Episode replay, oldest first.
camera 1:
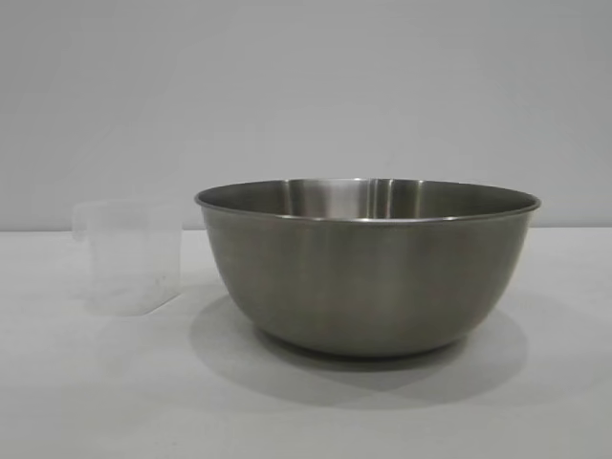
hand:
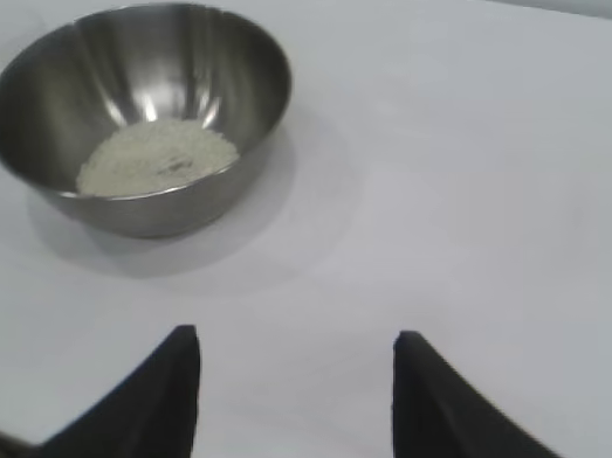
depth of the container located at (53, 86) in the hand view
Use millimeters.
337 mm
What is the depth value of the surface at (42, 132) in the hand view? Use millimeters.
329 mm
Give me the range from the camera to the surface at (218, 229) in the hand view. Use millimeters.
331 mm
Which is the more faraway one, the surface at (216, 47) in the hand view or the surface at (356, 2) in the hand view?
the surface at (356, 2) in the hand view
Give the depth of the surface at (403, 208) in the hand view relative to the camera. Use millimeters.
339 mm
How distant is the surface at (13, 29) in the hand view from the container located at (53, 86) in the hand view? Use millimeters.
159 mm
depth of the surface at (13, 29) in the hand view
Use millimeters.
455 mm
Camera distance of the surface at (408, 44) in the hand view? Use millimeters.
436 mm
